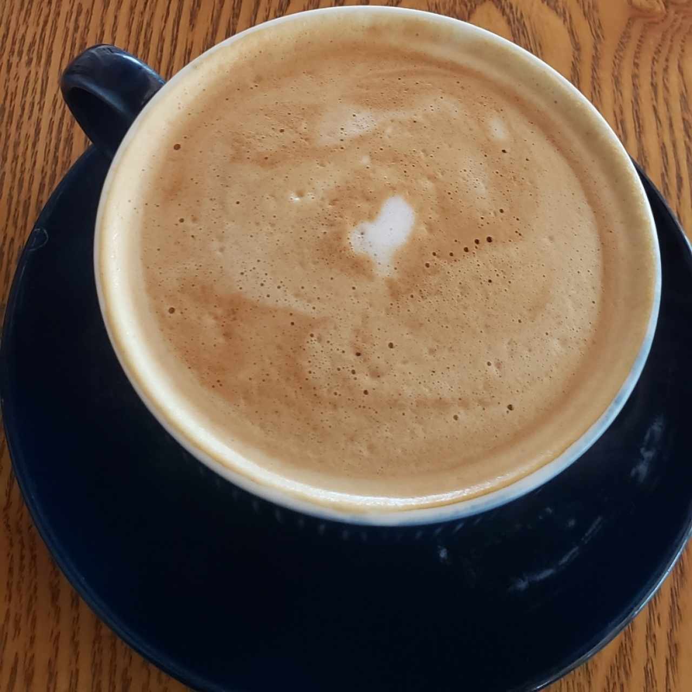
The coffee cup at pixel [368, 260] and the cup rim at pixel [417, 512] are 1.9 inches apart.
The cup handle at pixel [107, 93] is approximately 0.7 inches in width.
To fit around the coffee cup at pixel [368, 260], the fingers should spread 3.9 inches.
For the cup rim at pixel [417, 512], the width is 3.8 inches.
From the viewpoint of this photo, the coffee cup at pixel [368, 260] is 7.7 inches away.
